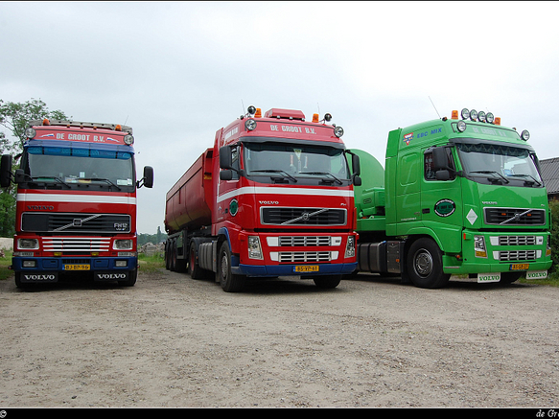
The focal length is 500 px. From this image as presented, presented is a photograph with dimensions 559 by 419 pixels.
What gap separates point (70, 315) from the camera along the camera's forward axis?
7.75 m

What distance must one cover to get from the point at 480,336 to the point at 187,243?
11.9 m

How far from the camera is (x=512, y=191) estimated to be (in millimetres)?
10828

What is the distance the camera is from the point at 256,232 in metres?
10.0

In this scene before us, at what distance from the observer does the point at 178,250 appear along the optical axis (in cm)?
1828

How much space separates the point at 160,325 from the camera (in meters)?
6.91

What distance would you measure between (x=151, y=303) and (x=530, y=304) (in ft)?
22.5

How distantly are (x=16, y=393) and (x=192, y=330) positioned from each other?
2.69 metres

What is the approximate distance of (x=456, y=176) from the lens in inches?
422

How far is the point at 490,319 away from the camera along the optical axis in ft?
24.2

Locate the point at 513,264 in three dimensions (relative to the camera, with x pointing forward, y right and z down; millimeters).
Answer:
(10843, 5061, 1182)

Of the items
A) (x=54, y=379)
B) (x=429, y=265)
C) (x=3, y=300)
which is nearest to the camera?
(x=54, y=379)

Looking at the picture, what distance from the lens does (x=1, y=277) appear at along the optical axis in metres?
15.2

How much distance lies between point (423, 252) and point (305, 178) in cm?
351

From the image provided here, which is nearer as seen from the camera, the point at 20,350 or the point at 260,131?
the point at 20,350

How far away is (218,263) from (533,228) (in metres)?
7.13

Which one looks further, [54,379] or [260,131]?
[260,131]

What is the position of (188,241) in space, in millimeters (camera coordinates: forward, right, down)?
(16624, -3012, 1046)

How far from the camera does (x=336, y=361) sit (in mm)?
4943

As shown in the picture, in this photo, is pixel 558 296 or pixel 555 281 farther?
pixel 555 281

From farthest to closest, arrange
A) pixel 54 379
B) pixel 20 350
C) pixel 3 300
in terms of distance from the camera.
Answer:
pixel 3 300
pixel 20 350
pixel 54 379

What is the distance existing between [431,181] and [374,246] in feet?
9.24

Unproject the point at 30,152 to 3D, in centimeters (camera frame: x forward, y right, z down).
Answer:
(1107, -548, -124)
